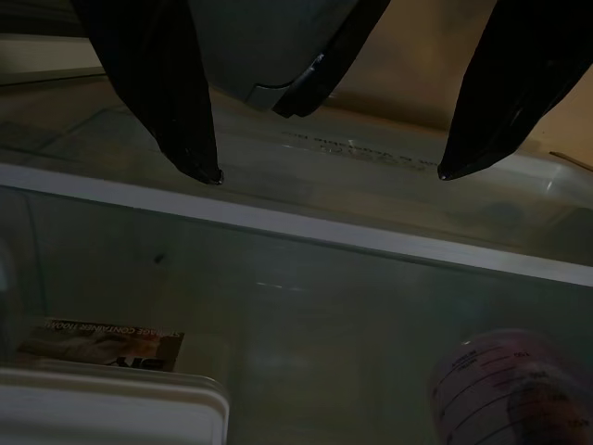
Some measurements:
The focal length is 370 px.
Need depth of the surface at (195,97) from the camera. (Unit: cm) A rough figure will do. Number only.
9

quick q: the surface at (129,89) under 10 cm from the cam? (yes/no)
yes

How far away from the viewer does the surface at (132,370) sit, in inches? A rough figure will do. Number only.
7

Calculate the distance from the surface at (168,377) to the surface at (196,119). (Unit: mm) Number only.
138

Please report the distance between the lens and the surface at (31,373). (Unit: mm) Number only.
168

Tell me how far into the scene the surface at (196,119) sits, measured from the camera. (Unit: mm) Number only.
89

